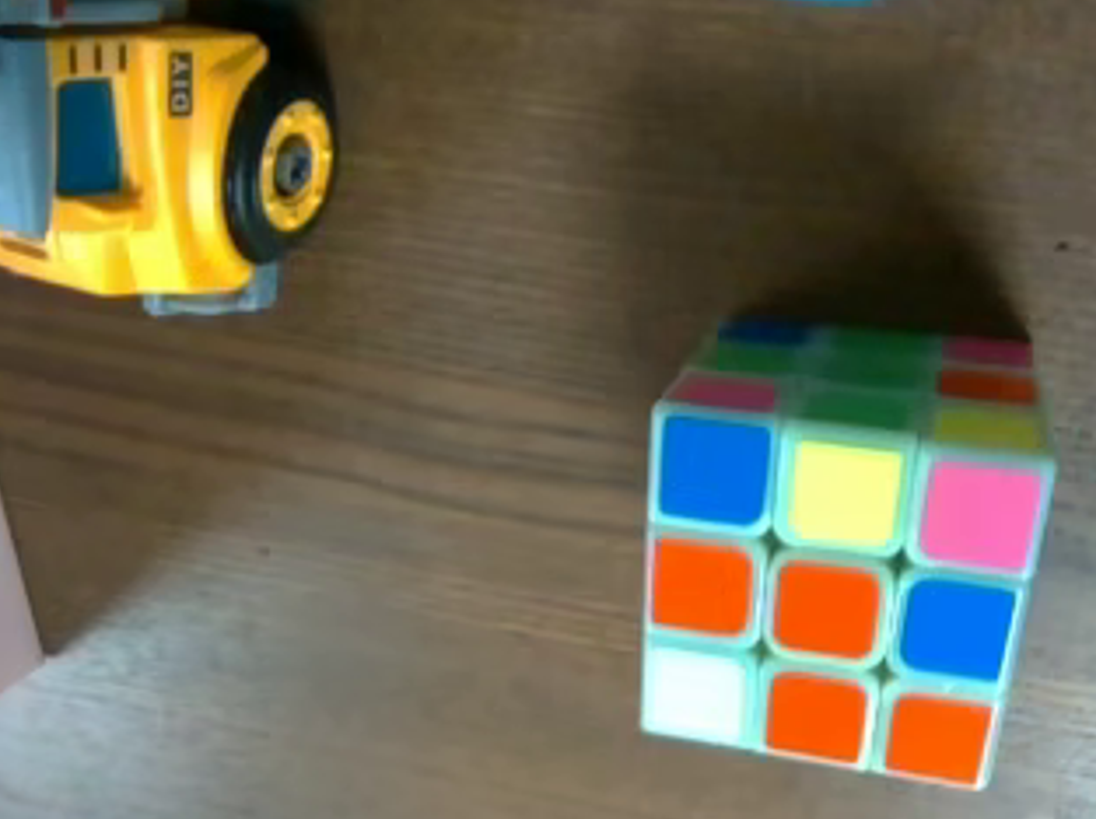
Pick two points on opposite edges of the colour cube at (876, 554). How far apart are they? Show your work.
Actual size ≈ 5.5 cm
Opposite edges: (650, 536), (1034, 567)
Size in pixels = sqrt((1034 - 650)^2 + (567 - 536)^2) = 385 px
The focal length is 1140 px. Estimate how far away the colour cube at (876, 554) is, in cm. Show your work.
Depth = focal length * actual size / size in pixels = 1140 * 5.5 / 385 = 16.3 cm
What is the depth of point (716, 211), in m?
0.203
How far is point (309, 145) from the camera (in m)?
0.199
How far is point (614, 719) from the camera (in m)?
0.255
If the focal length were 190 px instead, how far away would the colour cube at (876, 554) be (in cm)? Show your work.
Depth = focal length * actual size / size in pixels = 190 * 5.5 / 385 = 2.7 cm
